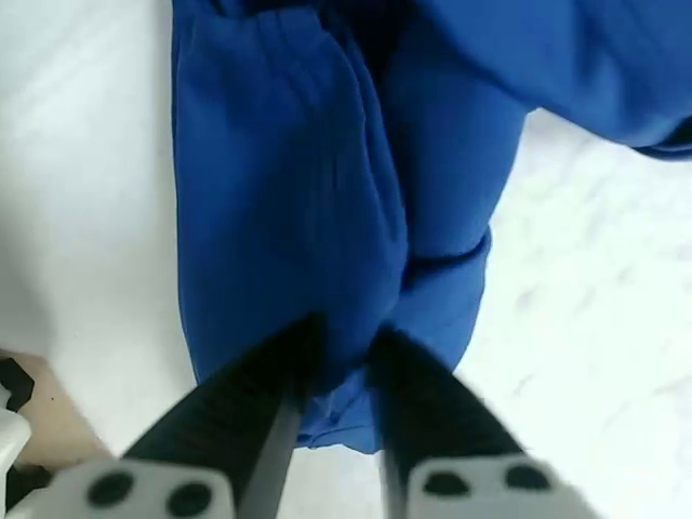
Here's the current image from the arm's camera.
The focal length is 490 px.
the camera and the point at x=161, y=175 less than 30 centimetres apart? yes
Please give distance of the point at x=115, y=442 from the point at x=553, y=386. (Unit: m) 0.16 metres
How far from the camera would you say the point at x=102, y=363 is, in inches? 7 inches
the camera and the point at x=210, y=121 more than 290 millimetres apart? no
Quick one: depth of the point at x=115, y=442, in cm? 18 centimetres
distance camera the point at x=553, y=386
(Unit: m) 0.17 metres
